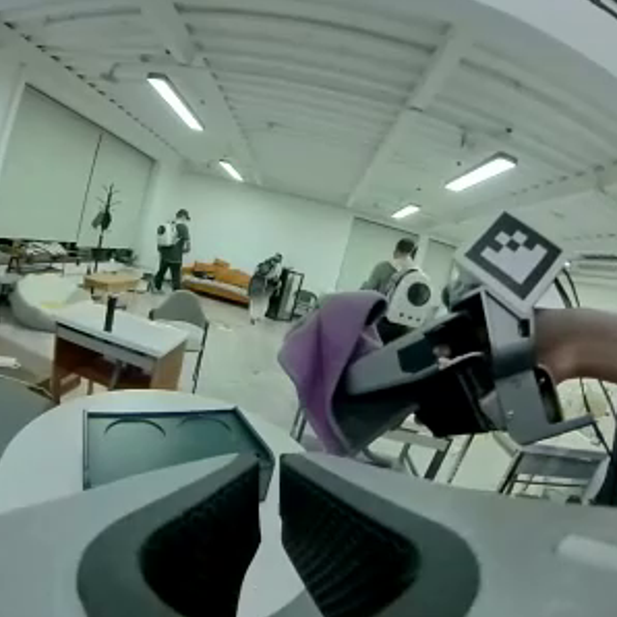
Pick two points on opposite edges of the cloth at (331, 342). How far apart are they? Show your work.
Actual size ~ 10.7 cm
Opposite edges: (308, 419), (346, 293)
Size in pixels = sqrt((346 - 308)**2 + (419 - 293)**2) = 132 px
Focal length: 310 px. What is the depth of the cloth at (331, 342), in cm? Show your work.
Distance = focal length * actual size / size in pixels = 310 * 10.7 / 132 = 25.1 cm
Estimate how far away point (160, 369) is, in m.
1.39
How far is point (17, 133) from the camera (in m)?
2.77
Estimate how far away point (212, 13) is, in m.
1.79
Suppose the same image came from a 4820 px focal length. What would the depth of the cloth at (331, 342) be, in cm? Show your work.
Distance = focal length * actual size / size in pixels = 4820 * 10.7 / 132 = 390.7 cm
